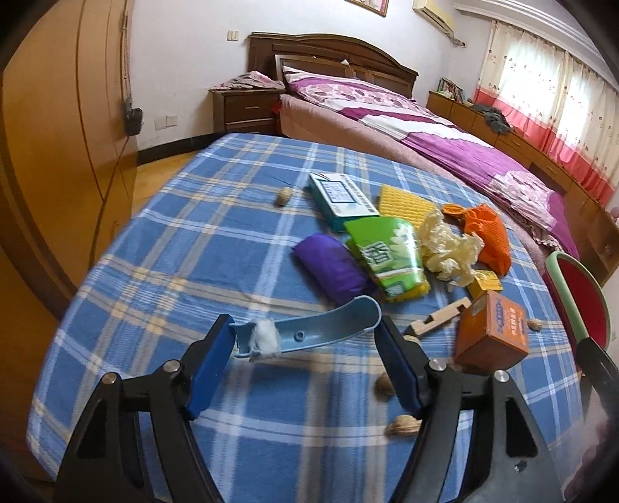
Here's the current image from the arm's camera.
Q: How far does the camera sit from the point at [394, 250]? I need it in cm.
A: Looks like 15.4 cm.
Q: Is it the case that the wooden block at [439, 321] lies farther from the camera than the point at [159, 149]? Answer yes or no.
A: no
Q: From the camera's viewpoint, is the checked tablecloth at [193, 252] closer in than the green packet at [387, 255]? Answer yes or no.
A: no
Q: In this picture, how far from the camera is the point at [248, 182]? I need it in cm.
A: About 27.5 cm from the camera.
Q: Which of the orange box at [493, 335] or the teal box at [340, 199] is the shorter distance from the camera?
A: It looks like the orange box is nearer.
